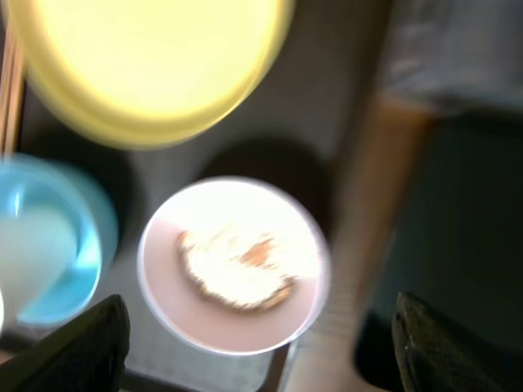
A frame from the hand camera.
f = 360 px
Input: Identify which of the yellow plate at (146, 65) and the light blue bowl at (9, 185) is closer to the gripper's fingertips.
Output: The yellow plate.
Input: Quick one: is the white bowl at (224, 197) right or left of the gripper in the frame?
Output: Left.
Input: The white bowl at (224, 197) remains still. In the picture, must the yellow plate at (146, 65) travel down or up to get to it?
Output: Down.
